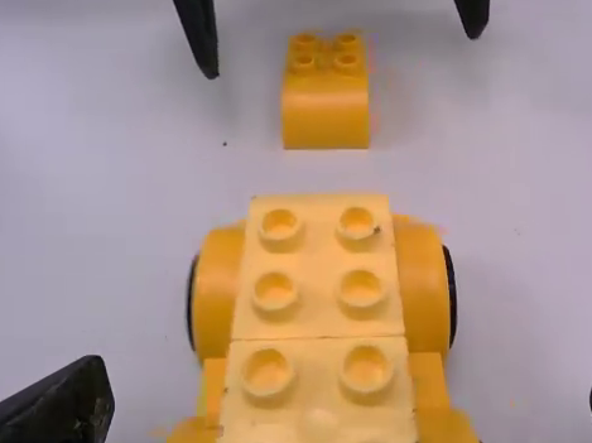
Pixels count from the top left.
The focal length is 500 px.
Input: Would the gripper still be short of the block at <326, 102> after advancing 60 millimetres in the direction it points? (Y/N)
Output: Y
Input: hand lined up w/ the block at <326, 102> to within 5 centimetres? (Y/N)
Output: Y
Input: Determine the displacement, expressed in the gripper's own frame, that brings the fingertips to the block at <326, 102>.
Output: 10 millimetres to the left / 27 millimetres up / 103 millimetres forward
